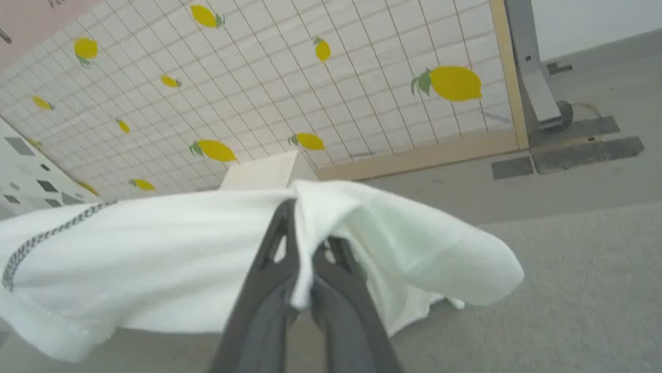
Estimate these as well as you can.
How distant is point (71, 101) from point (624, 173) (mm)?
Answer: 1200
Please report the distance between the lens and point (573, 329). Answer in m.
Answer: 0.261
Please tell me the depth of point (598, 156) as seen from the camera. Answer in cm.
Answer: 74.5
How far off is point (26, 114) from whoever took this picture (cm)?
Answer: 100.5
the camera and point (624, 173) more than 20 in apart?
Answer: Yes
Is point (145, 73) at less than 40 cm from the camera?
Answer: No
